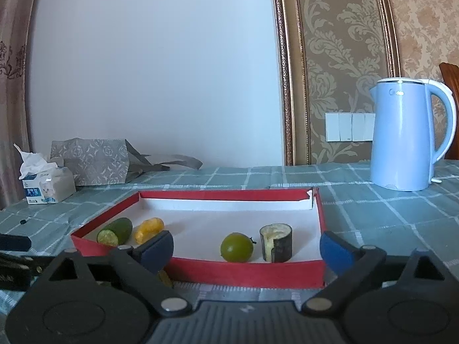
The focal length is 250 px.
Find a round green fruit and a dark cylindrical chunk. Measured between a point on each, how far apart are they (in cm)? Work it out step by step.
Round green fruit: pixel (236, 246), depth: about 25.4 cm
Dark cylindrical chunk: pixel (276, 236), depth: about 25.5 cm
Difference across the image: about 4.4 cm
Depth difference = 25.5 - 25.4 = 0.1 cm
Straight-line distance = sqrt(difference across the image^2 + depth difference^2) = sqrt(4.4^2 + 0.1^2) = 4.4 cm
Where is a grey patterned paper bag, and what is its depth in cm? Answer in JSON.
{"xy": [98, 161], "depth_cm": 58.6}
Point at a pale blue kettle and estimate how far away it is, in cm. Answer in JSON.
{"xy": [403, 154], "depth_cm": 43.3}
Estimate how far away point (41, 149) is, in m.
0.944
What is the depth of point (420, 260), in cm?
7.0
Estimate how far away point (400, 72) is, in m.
0.660
